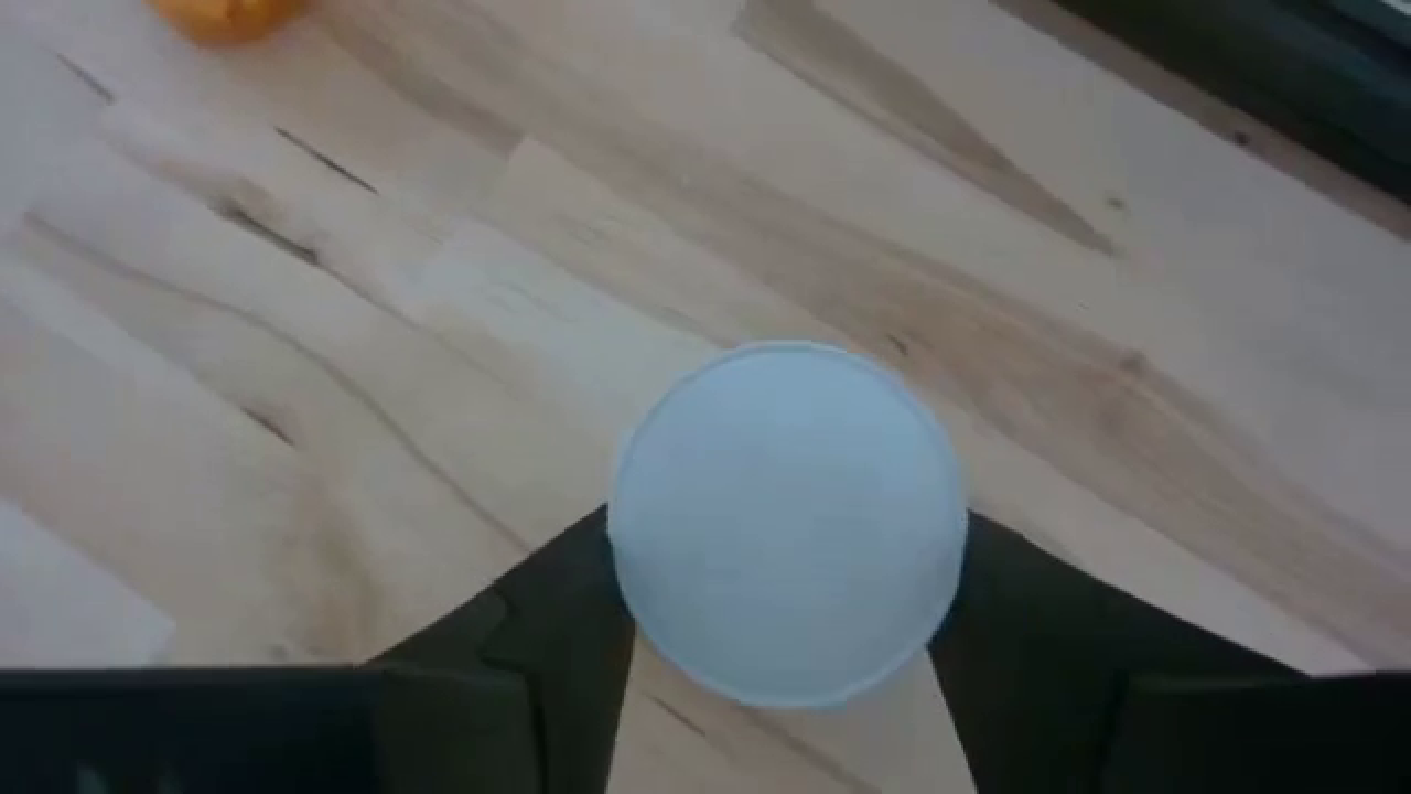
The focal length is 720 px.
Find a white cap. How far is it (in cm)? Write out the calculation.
Pixel: (785, 506)
Opposite edges: (787, 342), (787, 706)
Apparent span = 706 - 342 = 364 px
Actual span: about 4.4 cm
Distance = focal length * actual span / apparent span = 720 * 4.4 / 364 = 8.7 cm
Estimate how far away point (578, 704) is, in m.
0.072
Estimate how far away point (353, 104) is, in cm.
17.0
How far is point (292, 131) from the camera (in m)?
0.169
